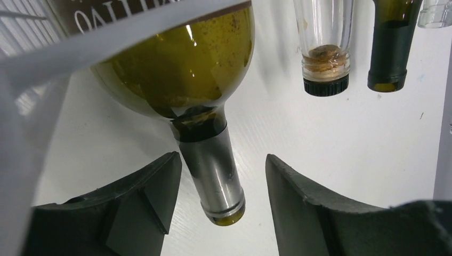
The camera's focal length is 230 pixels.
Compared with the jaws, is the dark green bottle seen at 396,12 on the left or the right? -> Right
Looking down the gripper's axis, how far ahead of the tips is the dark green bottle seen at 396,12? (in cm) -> Roughly 10.2 centimetres
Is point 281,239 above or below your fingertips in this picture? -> Below
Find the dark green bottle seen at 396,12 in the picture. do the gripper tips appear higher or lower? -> Lower
